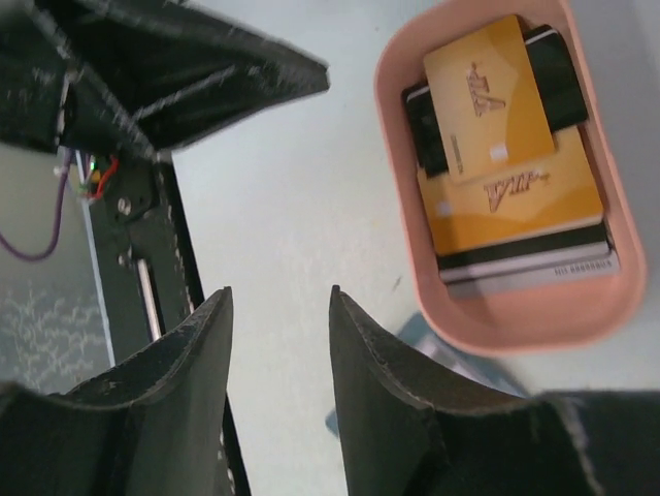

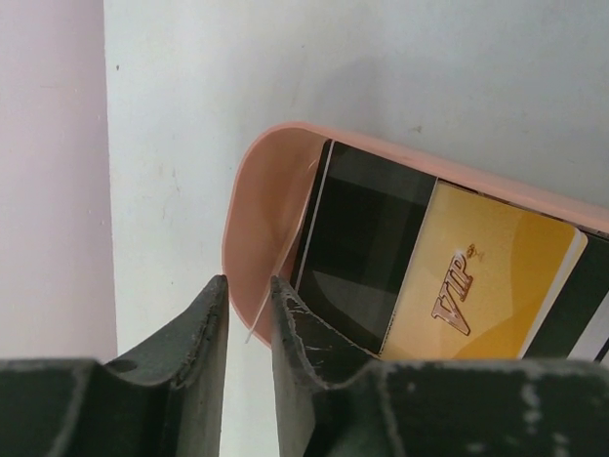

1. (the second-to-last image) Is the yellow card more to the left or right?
right
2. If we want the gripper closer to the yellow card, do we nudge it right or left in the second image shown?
right
